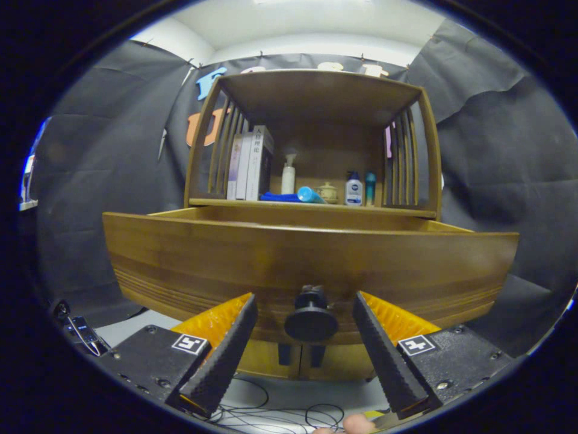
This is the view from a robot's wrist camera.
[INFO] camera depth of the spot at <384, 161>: 0.634 m
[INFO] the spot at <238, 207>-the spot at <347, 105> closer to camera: the spot at <238, 207>
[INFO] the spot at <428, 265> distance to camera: 0.127 m
